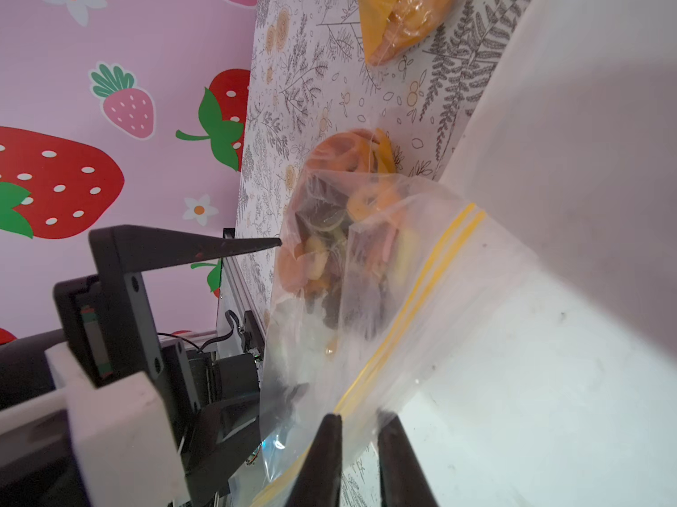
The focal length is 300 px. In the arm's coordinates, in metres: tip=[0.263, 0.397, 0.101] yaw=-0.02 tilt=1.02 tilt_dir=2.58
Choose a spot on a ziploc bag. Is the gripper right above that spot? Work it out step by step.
Ziploc bag: at (397, 23)
Spot straight below the gripper: (503, 375)
Offset right in the image ≈ -0.044 m
Offset up in the image ≈ 0.170 m
Image right, in the arm's axes = (cos(yaw), sin(yaw)) = (cos(-0.02), sin(-0.02)) = (1.000, -0.020)
Image up, in the arm's axes = (-sin(yaw), cos(yaw)) = (0.020, 1.000)
Move = offset right · image right + offset up · image up = -0.044 · (1.000, -0.020) + 0.170 · (0.020, 1.000) = (-0.041, 0.171) m
Target = tip + move = (0.263, 0.397) + (-0.041, 0.171) = (0.222, 0.568) m
Length of the move = √((-0.041)² + 0.171²) = 0.176 m
Lined up (within 0.02 m)? 0.176 ≥ 0.02, so no
